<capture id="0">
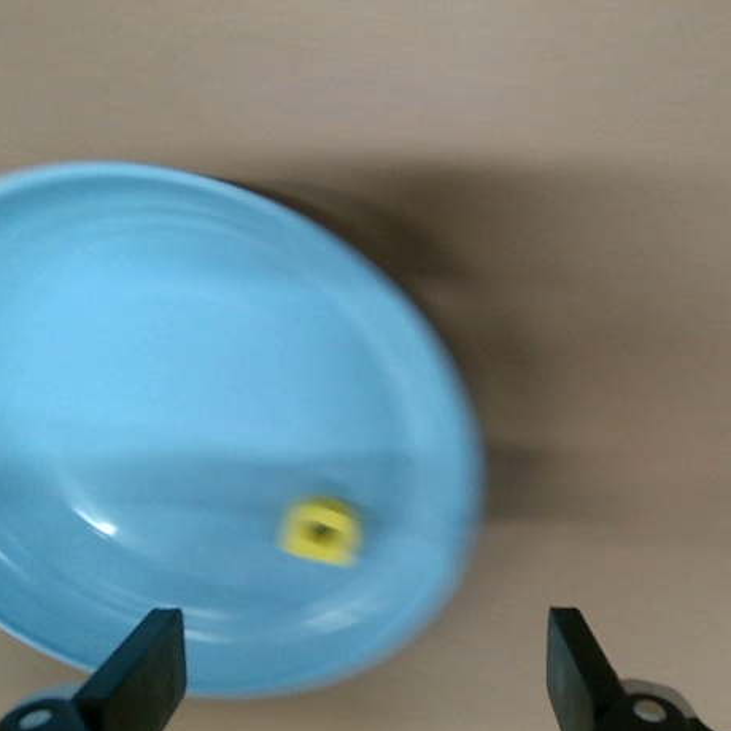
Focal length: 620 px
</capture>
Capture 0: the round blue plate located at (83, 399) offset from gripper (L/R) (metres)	left 0.101
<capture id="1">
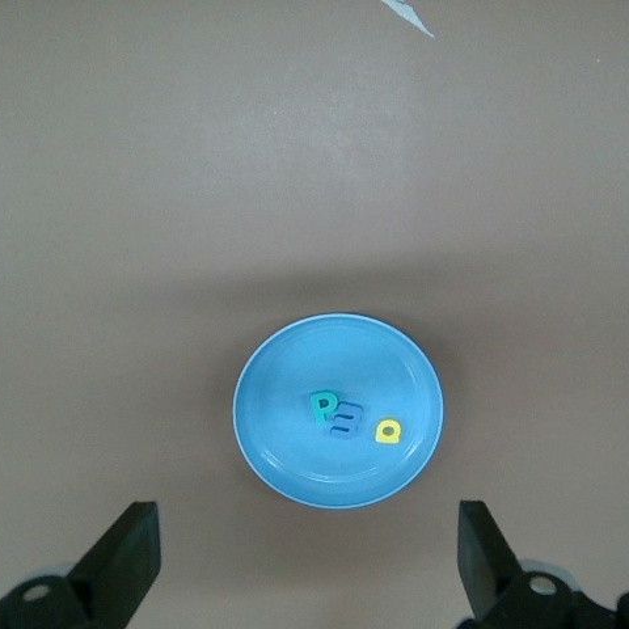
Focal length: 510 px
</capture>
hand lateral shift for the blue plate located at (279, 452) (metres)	left 0.052
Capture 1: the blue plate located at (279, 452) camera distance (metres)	0.501
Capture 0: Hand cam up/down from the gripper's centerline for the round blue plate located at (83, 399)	up
